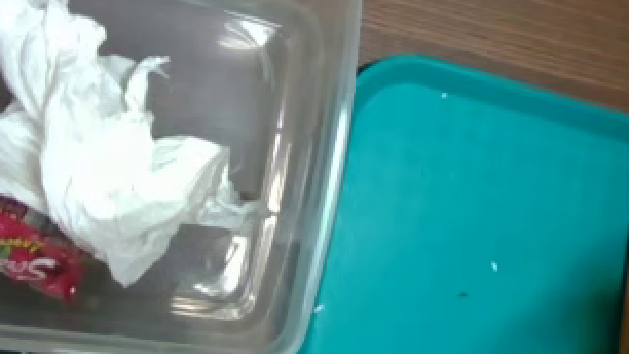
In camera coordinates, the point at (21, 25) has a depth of 32.2 cm.
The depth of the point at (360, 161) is 39.1 cm.
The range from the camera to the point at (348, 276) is 38.7 cm.
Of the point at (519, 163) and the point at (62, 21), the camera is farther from the point at (519, 163).
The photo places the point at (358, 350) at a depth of 38.6 cm.
